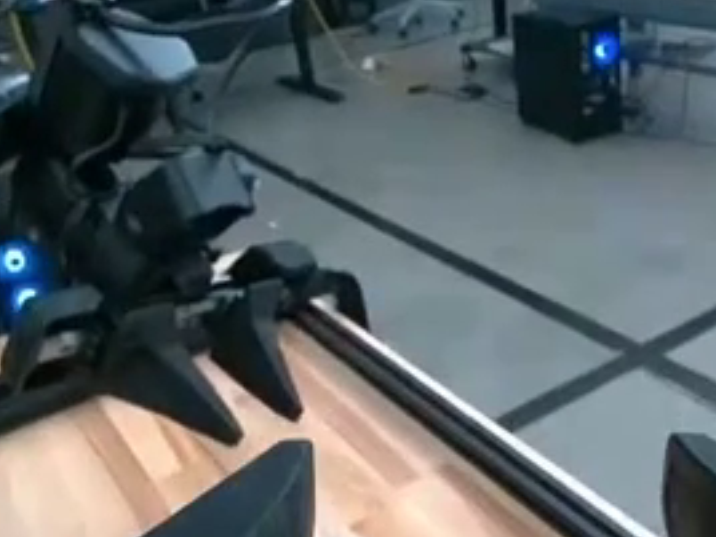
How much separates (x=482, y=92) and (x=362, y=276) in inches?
76.15

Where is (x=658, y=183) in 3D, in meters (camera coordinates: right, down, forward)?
(1.083, -0.307, 3.097)

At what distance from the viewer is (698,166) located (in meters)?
3.16

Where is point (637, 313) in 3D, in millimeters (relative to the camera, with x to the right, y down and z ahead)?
(761, 123, 2326)

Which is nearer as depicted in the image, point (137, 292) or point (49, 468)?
point (137, 292)

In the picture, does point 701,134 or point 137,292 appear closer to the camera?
point 137,292

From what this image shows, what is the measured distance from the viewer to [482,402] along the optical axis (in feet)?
6.82

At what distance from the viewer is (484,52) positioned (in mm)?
4705

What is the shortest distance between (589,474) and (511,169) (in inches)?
73.50

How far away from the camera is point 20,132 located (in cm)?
48.7

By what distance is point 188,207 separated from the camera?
1.433 ft

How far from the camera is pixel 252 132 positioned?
14.688 ft

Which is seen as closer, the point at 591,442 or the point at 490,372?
the point at 591,442

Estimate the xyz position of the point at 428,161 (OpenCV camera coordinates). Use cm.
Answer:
(30.4, -44.3, 369.6)

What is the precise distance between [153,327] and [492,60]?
14.982 feet

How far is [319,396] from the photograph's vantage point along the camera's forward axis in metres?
0.70

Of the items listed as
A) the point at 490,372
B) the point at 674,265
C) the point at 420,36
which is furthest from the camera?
the point at 420,36

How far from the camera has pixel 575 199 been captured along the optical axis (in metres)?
3.10

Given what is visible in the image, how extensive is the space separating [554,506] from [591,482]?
131.2 cm

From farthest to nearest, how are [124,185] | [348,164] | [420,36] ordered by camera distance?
[420,36] → [348,164] → [124,185]

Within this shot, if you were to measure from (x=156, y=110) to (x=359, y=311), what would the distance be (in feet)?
1.34

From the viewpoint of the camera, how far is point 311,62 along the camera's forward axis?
16.460ft

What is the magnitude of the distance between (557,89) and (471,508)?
10.792 ft
